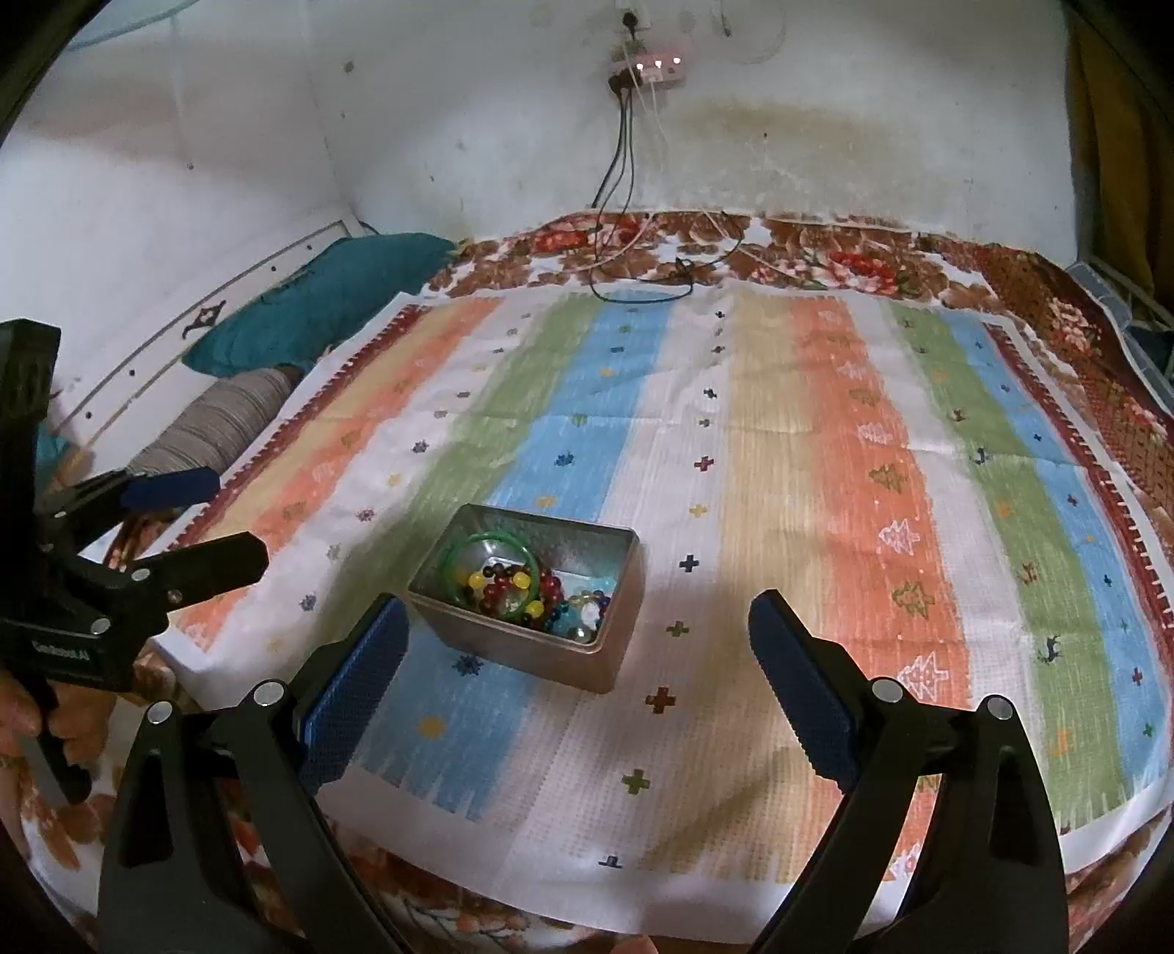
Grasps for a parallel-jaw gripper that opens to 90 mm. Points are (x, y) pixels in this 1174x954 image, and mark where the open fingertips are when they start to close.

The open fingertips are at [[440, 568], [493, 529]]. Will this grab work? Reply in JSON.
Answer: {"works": false, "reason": "finger_hits_object"}

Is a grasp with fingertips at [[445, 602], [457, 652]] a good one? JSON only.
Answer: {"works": false, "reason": "off_balance"}

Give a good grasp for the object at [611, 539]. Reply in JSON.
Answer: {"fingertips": [[432, 651], [470, 603]]}

